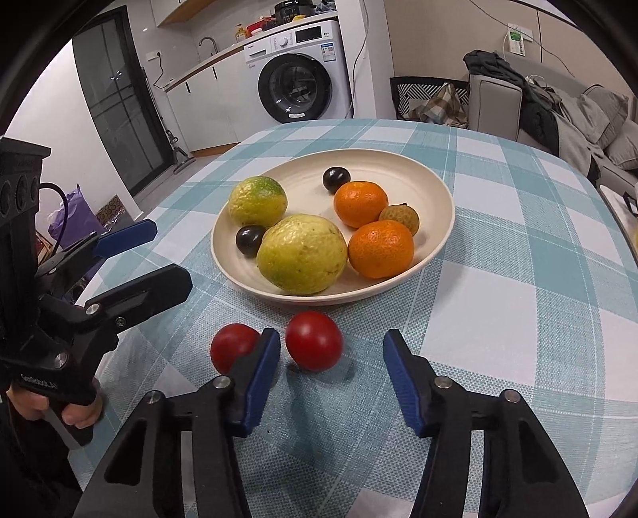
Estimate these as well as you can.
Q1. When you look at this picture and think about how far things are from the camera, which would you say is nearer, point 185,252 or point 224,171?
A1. Point 185,252

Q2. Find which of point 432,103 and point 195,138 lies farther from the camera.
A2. Point 195,138

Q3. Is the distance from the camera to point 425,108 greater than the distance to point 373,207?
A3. Yes

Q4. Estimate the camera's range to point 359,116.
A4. Approx. 114.2 centimetres

